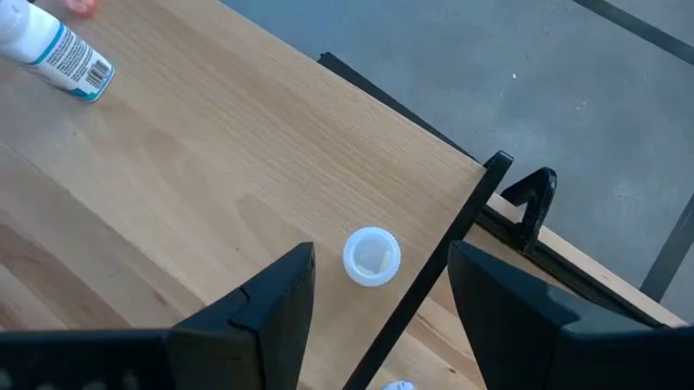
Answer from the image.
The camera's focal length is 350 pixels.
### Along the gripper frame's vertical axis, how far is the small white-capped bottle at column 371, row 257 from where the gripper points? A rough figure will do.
down by 4 centimeters

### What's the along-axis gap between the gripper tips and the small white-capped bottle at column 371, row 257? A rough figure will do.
~7 centimeters

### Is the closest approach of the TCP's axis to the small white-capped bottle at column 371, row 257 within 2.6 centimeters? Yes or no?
no

